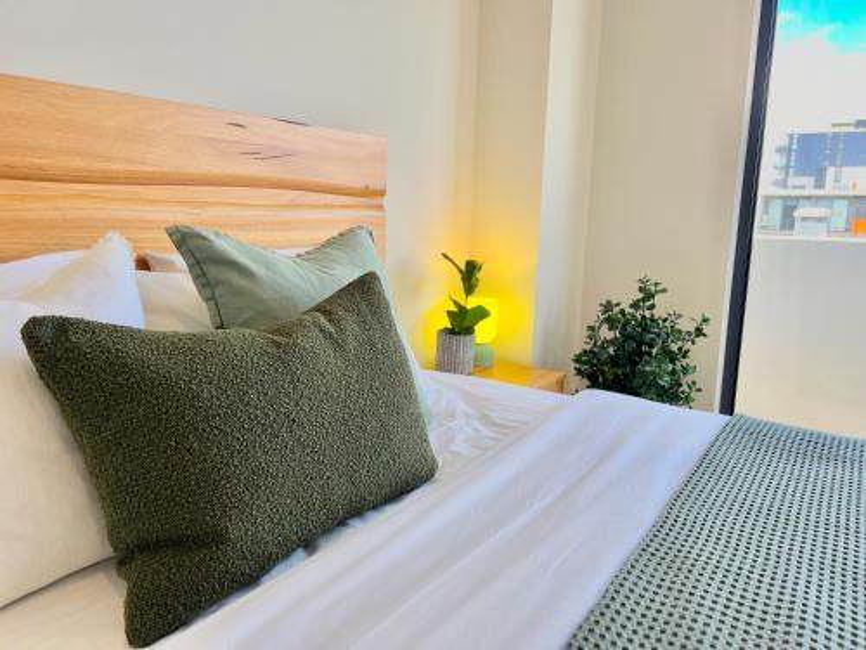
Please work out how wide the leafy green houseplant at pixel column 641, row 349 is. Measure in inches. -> 16.1 inches wide.
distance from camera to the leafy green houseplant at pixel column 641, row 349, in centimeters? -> It's about 332.7 centimeters away.
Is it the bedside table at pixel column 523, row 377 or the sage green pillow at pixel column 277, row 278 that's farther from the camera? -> The bedside table is further away.
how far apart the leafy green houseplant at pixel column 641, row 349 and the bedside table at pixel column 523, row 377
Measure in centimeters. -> approx 43.3 centimeters
